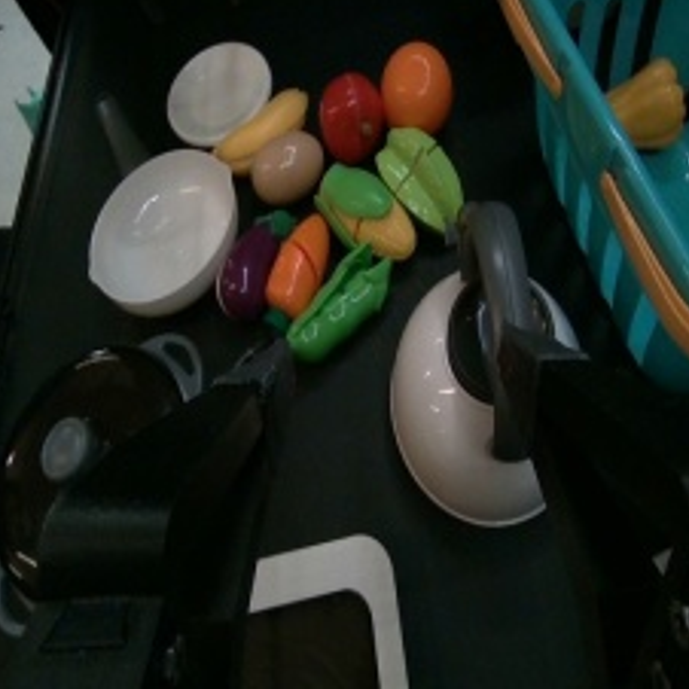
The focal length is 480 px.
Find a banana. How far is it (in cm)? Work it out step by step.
Position in the image: (285, 114)
Edges: (253, 116), (273, 139)
Apparent size = √((273 − 253)² + (139 − 116)²) = 30 px
True size ≈ 2.3 cm
Depth = focal length × true size ÷ apparent size = 480 × 2.3 ÷ 30 = 36.8 cm
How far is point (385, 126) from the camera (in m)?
0.380
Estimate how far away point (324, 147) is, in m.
0.406
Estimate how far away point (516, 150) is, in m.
0.388
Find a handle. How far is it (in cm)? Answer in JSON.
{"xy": [510, 4], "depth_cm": 27.9}
